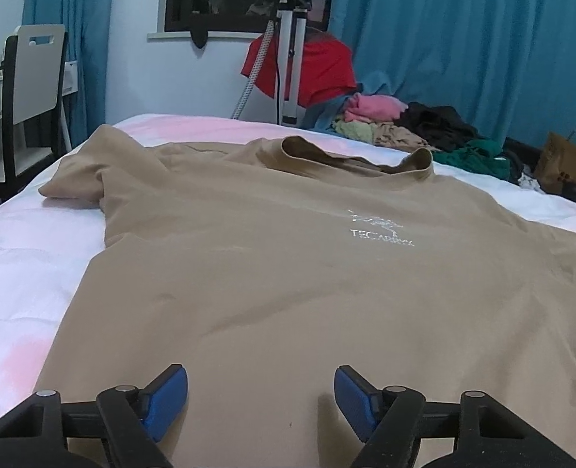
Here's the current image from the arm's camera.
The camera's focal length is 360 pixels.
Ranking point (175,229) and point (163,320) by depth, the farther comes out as point (175,229).
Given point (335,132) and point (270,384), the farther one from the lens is point (335,132).
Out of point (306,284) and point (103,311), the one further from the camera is point (306,284).
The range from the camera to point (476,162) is 47.0 in.
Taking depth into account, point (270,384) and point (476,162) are 50.8 in apart.
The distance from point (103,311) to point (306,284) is 5.3 in.
